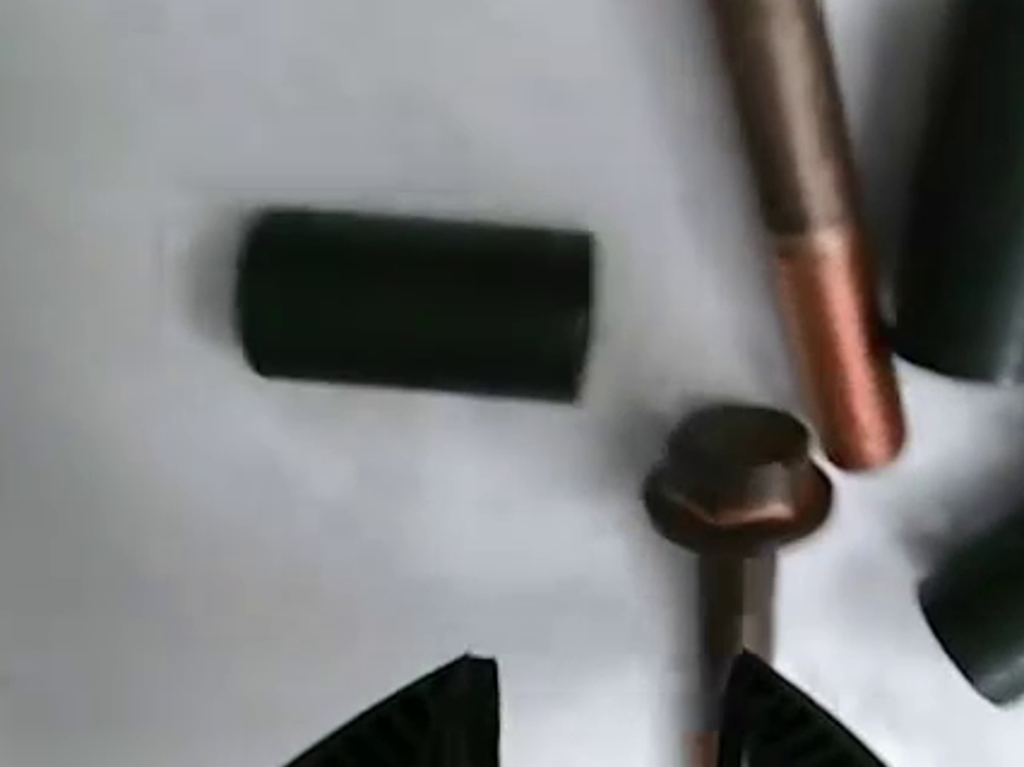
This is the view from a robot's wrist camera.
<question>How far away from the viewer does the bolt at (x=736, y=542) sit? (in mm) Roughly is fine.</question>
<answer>126 mm</answer>
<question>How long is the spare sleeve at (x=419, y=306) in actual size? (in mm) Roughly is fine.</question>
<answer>39 mm</answer>
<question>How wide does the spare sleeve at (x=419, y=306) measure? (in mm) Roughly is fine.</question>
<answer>18 mm</answer>
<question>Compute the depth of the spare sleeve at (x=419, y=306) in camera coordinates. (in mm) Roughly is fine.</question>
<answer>116 mm</answer>
